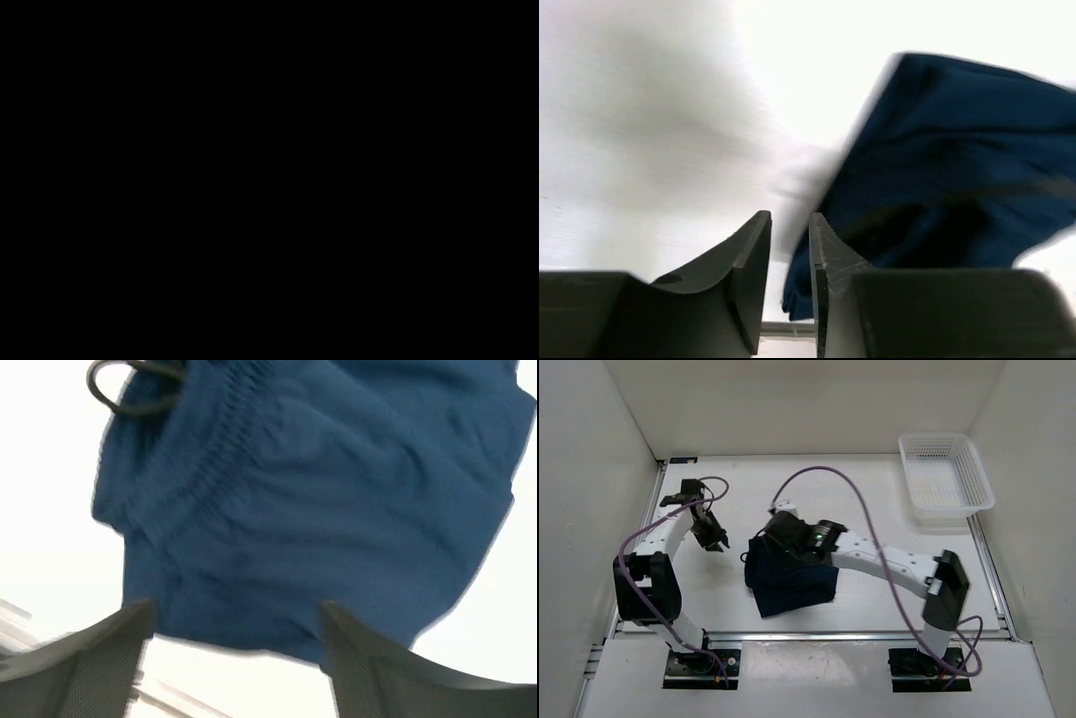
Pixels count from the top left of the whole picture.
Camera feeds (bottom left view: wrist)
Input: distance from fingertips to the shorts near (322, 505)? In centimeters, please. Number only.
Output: 14.1
